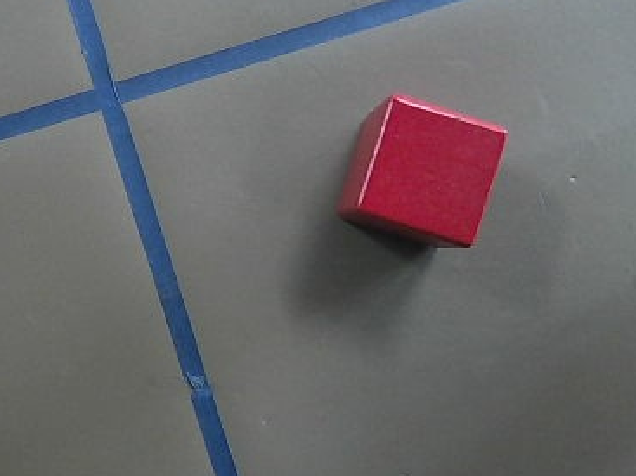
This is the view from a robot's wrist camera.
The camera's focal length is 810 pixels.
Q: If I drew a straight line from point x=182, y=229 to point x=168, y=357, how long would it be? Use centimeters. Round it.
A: 6cm.
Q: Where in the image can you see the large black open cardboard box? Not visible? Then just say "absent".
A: absent
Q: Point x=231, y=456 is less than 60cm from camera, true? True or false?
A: True.
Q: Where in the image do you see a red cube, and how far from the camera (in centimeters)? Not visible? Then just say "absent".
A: x=425, y=170, 32cm
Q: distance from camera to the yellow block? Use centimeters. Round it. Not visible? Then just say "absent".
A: absent
